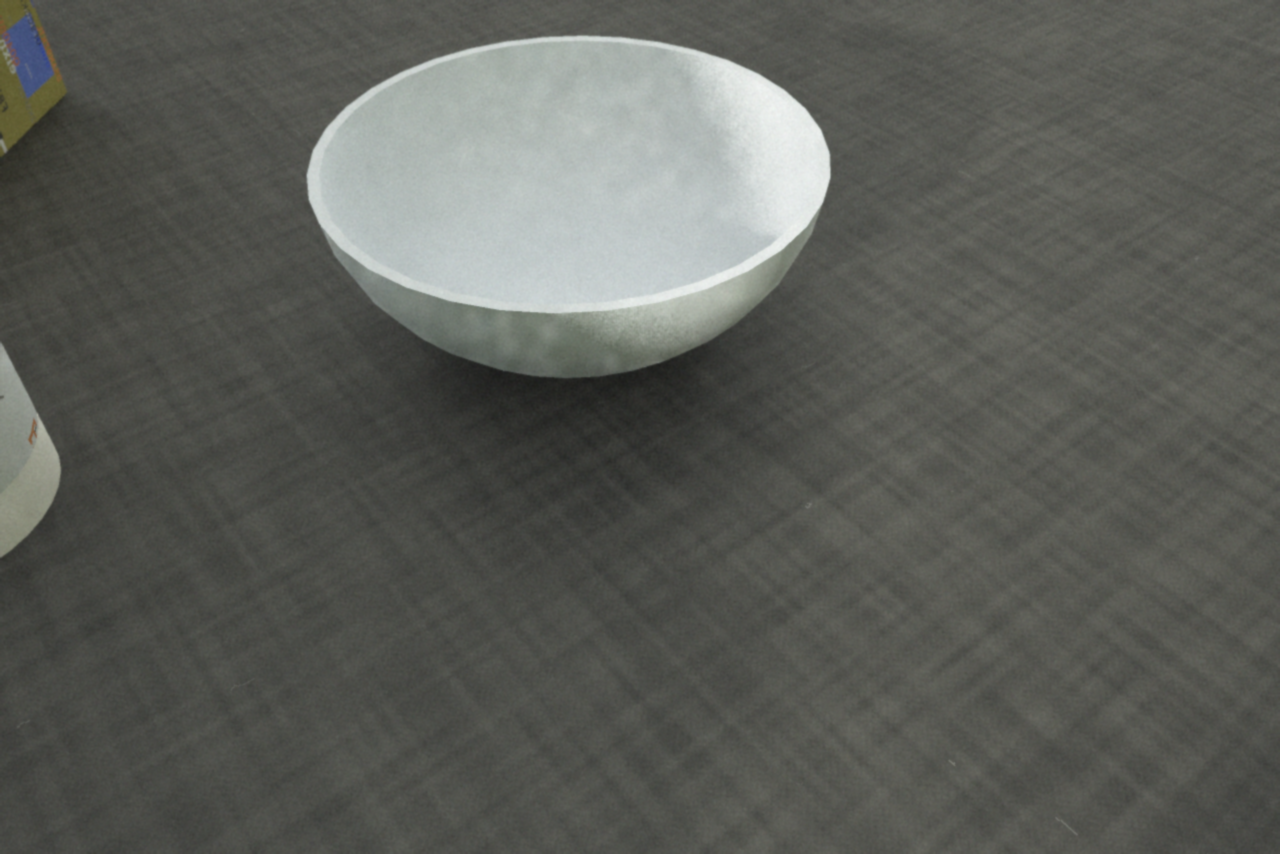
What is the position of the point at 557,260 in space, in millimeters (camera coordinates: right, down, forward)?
(-25, -50, 336)

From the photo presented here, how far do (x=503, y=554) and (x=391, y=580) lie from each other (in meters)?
0.026

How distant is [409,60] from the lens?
17.19 inches

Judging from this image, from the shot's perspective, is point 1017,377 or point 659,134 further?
point 659,134

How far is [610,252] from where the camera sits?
33.8 cm

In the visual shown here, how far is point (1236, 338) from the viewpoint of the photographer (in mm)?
315

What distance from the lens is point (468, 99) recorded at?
1.122 feet

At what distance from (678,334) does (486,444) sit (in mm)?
59

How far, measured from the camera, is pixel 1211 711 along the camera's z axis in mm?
230

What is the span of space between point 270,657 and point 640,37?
0.997 feet

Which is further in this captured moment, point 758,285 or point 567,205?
point 567,205

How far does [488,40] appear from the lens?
0.449 meters

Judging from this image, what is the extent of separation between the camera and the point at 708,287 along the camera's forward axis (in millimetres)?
254

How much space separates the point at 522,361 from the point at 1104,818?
0.156 meters

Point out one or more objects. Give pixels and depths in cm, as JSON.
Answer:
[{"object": "bowl", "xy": [570, 200], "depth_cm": 35.3}]

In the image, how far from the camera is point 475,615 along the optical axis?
0.248 m

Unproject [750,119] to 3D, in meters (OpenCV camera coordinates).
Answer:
(0.032, -0.090, 0.330)

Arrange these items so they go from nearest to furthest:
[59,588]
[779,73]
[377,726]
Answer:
1. [377,726]
2. [59,588]
3. [779,73]
